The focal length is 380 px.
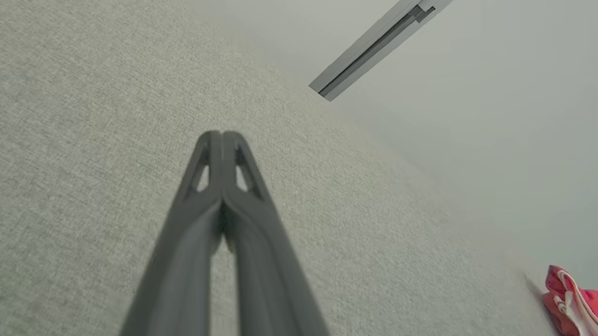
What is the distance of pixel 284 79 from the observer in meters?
0.409

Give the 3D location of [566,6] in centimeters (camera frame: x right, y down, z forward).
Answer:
(46.1, -28.1, 68.7)

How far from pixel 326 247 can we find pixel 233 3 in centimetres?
55.3

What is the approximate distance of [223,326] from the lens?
188mm

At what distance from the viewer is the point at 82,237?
158mm

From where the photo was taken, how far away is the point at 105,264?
160 mm

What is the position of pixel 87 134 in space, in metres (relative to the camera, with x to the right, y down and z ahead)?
(-0.113, -0.017, 0.185)

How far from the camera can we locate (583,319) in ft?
1.660

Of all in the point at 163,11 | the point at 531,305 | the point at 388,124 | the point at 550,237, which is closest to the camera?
the point at 163,11

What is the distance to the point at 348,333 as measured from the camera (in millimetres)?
250

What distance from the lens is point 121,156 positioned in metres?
0.194

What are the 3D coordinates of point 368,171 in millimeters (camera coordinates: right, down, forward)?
(69, 2, 403)

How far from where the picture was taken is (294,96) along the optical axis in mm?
398

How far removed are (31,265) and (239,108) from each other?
19.5 cm

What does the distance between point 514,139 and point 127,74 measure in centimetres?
86.4

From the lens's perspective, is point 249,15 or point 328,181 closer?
point 328,181

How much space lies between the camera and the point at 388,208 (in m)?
0.382

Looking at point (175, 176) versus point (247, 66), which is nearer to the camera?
point (175, 176)

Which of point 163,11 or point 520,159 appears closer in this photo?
point 163,11

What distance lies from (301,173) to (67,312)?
0.197 metres

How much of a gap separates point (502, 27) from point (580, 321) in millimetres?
481

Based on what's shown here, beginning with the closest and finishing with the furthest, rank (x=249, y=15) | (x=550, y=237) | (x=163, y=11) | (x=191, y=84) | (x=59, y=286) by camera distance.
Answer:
(x=59, y=286) → (x=191, y=84) → (x=163, y=11) → (x=249, y=15) → (x=550, y=237)

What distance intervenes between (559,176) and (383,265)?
2.686 feet
